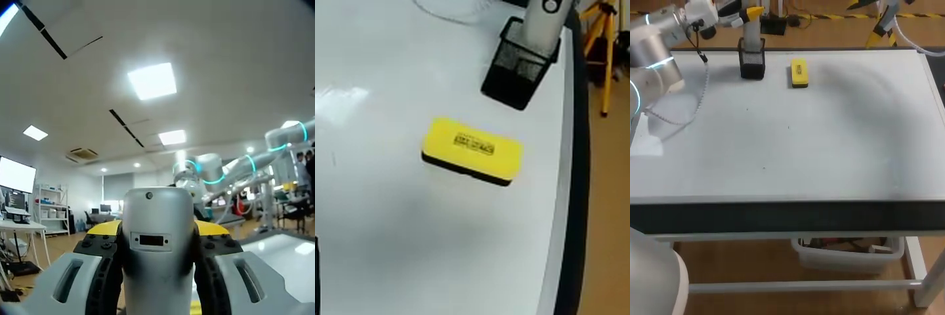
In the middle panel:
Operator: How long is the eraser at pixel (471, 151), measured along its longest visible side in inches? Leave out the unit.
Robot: 4.3
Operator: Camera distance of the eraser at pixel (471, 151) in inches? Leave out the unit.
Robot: 12.2
